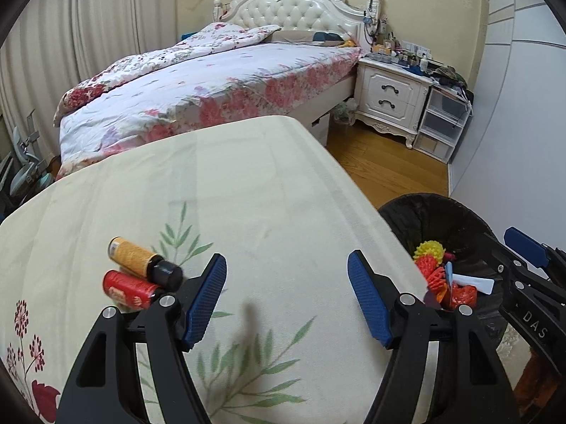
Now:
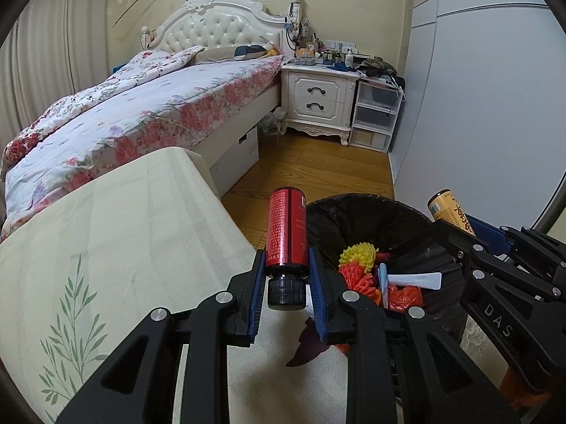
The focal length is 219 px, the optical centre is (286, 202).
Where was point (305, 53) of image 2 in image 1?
[381, 49]
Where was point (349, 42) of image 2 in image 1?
[425, 46]
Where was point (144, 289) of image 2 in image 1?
[281, 245]
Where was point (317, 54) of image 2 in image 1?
[394, 53]
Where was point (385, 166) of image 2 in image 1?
[443, 176]
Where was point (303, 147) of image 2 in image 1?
[369, 142]
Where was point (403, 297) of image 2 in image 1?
[464, 294]
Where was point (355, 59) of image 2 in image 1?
[429, 65]
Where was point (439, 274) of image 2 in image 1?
[492, 281]
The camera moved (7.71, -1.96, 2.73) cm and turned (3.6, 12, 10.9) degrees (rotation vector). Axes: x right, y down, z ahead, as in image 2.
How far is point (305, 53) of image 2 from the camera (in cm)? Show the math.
In image 1: (381, 49)
Lens distortion: too large to triangulate
Depth ≈ 140.0 cm
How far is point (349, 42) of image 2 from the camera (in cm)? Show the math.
In image 1: (425, 46)
Lens distortion: too large to triangulate
Depth ≈ 137.0 cm
